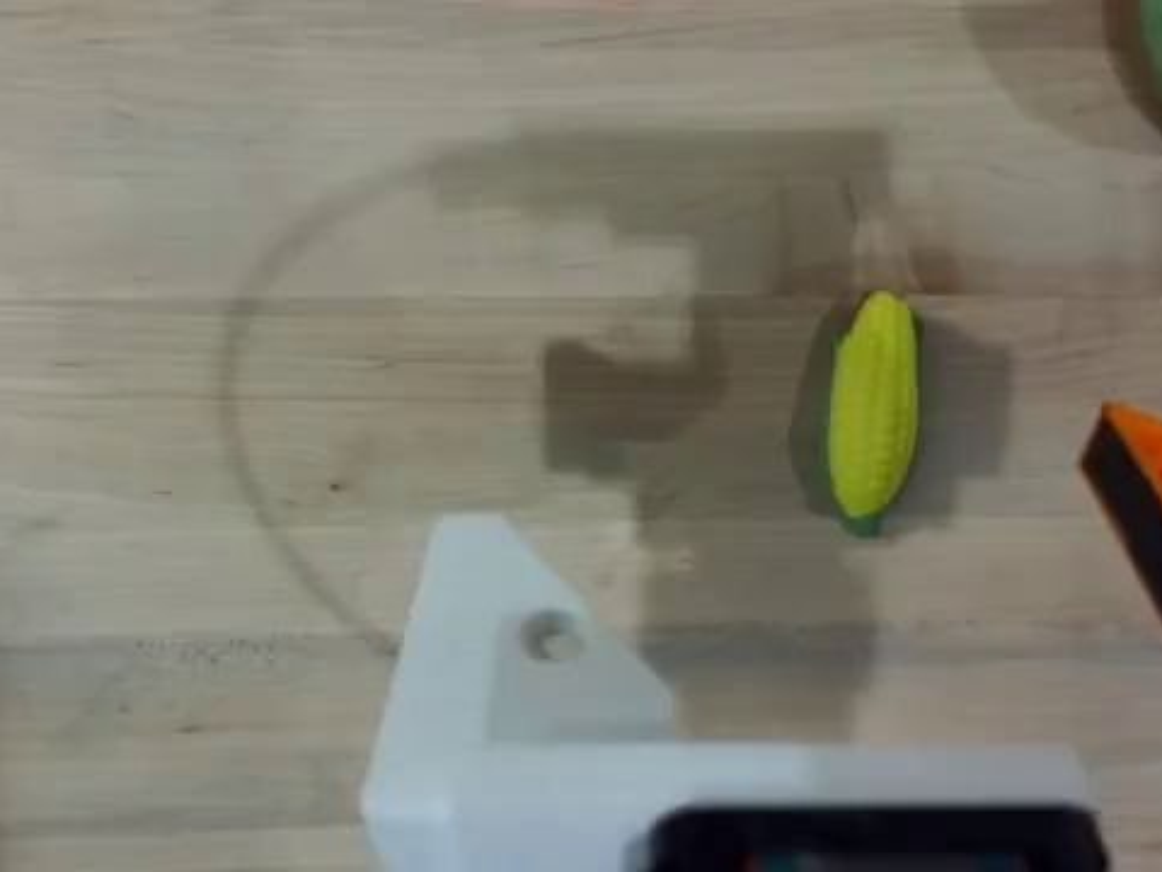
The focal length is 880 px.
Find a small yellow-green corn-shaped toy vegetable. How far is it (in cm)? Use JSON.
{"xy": [872, 425], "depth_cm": 32.2}
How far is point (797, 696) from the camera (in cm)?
36.8
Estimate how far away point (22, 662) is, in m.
0.352
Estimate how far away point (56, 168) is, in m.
0.344
